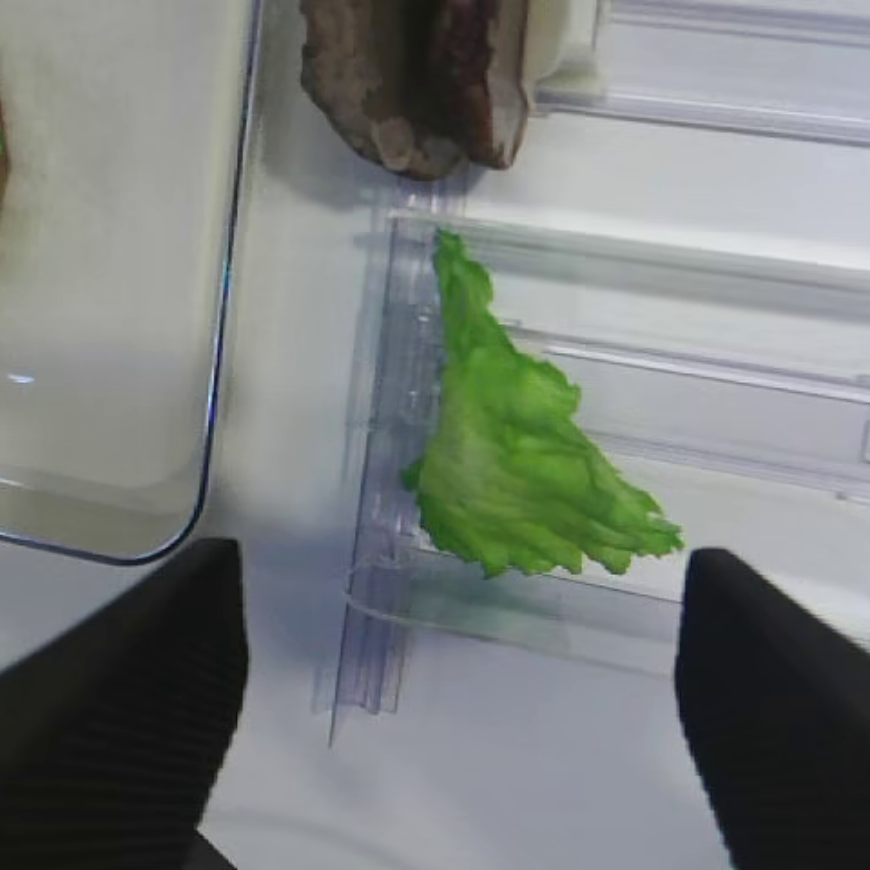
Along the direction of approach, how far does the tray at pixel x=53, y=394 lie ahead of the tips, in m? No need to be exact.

Along the gripper's pointing direction, the tray at pixel x=53, y=394 lies ahead of the fingertips by 0.19m.

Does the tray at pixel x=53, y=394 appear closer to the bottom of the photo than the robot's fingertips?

No.

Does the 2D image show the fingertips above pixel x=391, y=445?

No.

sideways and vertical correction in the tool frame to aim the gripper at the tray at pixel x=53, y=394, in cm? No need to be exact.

In the tool frame, pointing the fingers straight at the tray at pixel x=53, y=394 calls for a shift of 14cm left and 4cm down.

